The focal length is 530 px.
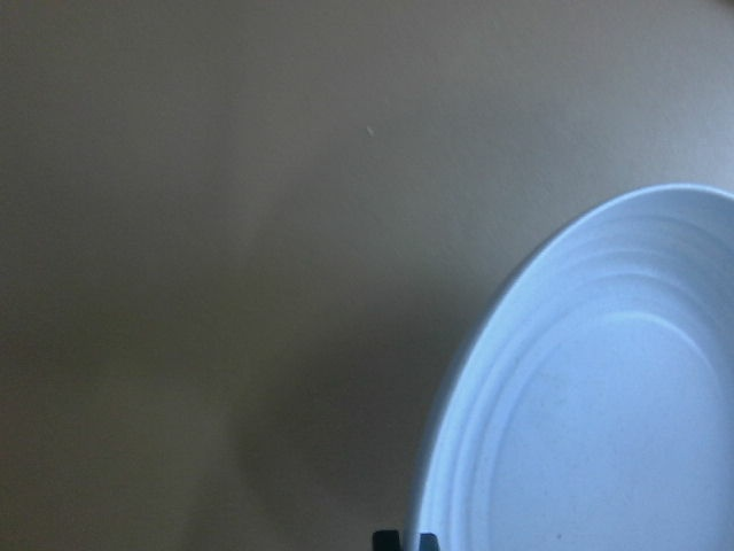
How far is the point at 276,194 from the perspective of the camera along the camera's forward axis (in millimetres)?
203

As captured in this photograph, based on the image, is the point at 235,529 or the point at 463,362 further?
the point at 235,529

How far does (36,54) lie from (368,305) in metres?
0.14

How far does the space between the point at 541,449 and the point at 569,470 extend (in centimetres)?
1.5

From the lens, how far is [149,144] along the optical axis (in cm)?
18.7

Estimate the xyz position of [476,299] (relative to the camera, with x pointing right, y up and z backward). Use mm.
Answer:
(48, -9, -233)

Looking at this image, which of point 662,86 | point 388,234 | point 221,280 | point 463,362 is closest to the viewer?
point 463,362

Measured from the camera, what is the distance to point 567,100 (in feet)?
0.81

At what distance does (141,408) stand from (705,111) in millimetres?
300

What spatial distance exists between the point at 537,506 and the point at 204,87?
0.19 metres

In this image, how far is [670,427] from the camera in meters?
0.21

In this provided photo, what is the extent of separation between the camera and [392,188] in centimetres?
21.9

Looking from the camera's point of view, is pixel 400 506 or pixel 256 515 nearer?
pixel 256 515

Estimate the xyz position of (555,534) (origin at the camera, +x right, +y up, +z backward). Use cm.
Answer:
(6.8, -9.2, -19.1)

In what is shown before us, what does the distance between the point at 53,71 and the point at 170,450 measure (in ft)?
0.45

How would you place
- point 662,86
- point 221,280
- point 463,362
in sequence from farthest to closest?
point 662,86 > point 221,280 > point 463,362

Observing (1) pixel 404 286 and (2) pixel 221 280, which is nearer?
(2) pixel 221 280

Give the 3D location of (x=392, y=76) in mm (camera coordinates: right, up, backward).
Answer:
(10, 82, -217)

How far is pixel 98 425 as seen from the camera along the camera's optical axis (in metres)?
0.18

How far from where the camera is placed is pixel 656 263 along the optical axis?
0.648ft

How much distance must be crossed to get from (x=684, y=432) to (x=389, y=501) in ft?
0.40

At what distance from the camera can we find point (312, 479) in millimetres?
211

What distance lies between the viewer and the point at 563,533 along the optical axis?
19.3 cm
